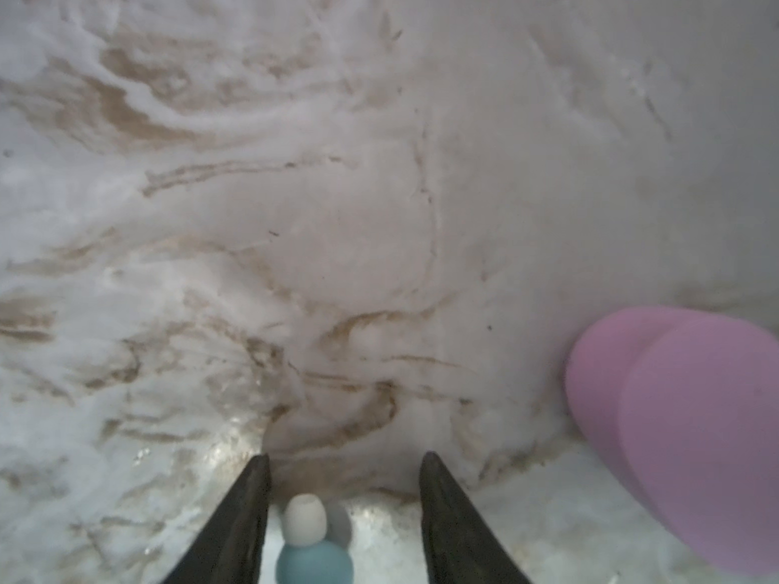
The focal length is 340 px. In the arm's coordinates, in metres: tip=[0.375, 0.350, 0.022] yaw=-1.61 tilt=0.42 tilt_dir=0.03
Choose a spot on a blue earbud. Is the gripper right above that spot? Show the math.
Blue earbud: pixel (312, 555)
Spot straight below the gripper: (343, 465)
Error right in the image ~ -0.007 m
Error up in the image ~ -0.016 m
Image right, in the arm's axes = (cos(yaw), sin(yaw)) = (cos(-1.61), sin(-1.61)) = (-0.039, -0.999)
Image up, in the arm's axes = (-sin(yaw), cos(yaw)) = (0.999, -0.039)
Move = error right * image right + error up * image up = -0.007 * (-0.039, -0.999) + (-0.016) * (0.999, -0.039) = (-0.016, 0.008) m
Goal = tip + move = (0.375, 0.350) + (-0.016, 0.008) = (0.359, 0.358) m
Distance to move = sqrt((-0.016)**2 + 0.008**2) = 0.018 m
Lined up (within 0.02 m)? 0.018 < 0.02, so yes
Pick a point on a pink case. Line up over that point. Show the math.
Pink case: pixel (714, 440)
Spot straight below the gripper: (343, 465)
Error right in the image ~ 0.083 m
Error up in the image ~ 0.018 m
Image right, in the arm's axes = (cos(yaw), sin(yaw)) = (cos(-1.61), sin(-1.61)) = (-0.039, -0.999)
Image up, in the arm's axes = (-sin(yaw), cos(yaw)) = (0.999, -0.039)
Move = error right * image right + error up * image up = 0.083 * (-0.039, -0.999) + 0.018 * (0.999, -0.039) = (0.015, -0.084) m
Goal = tip + move = (0.375, 0.350) + (0.015, -0.084) = (0.390, 0.266) m
Distance to move = sqrt(0.015**2 + (-0.084)**2) = 0.085 m
Lined up already (within 0.02 m)? 0.085 >= 0.02, so no
